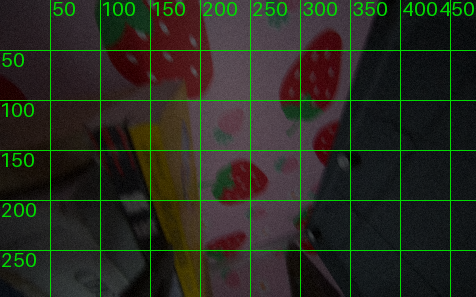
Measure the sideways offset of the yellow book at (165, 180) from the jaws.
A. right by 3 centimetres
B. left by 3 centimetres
B
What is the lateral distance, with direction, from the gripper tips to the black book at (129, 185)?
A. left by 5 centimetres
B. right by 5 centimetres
A
